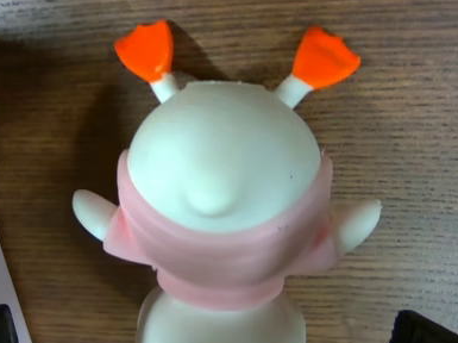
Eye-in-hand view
The gap from the gripper tips to the pink-scarf toy @ (220, 209) is around 3.5 cm.
